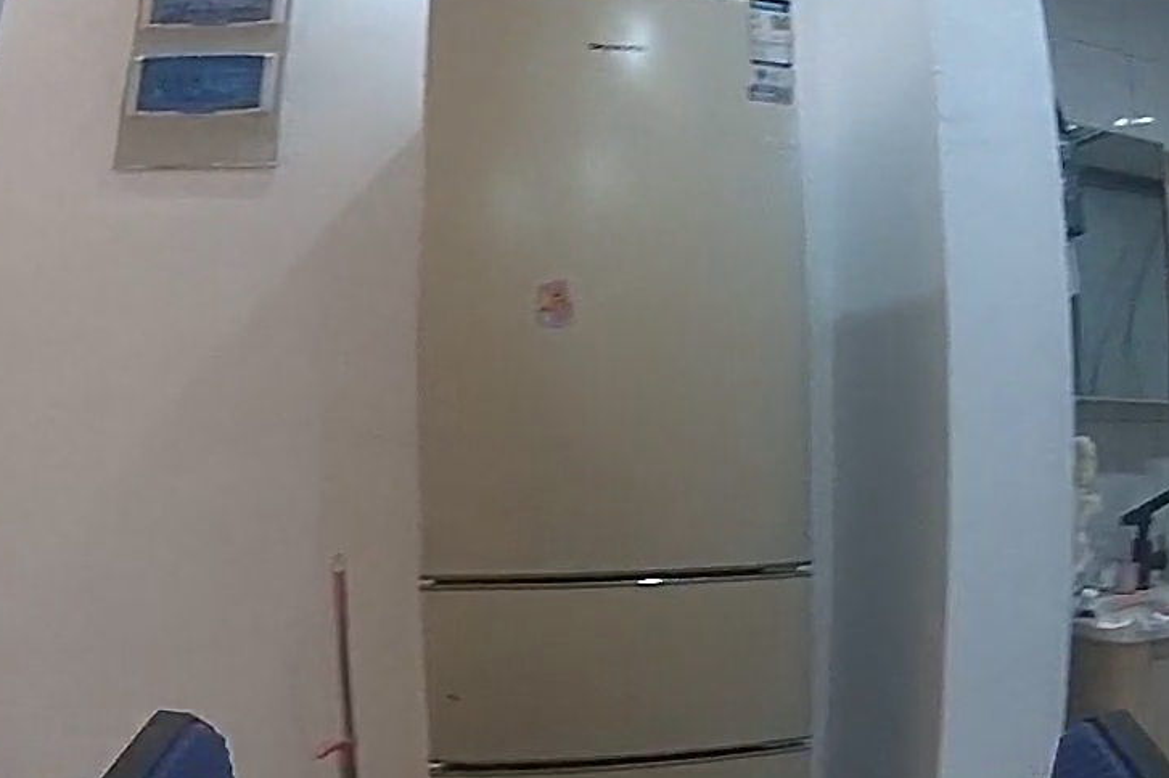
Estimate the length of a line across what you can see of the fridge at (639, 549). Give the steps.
Real span ≈ 50.4 cm
Endpoints: (423, 552), (810, 547)
Span in the image = √((810 − 423)² + (552 − 547)²) = 387 px
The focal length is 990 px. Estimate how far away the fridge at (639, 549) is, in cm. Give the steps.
Distance = focal length × real span ÷ span in the image = 990 × 50.4 ÷ 387 = 128.9 cm
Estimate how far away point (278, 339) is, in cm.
163.8
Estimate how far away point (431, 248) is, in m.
1.215
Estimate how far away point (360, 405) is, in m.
1.662
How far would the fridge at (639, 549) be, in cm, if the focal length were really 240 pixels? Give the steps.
Distance = focal length × real span ÷ span in the image = 240 × 50.4 ÷ 387 = 31.3 cm
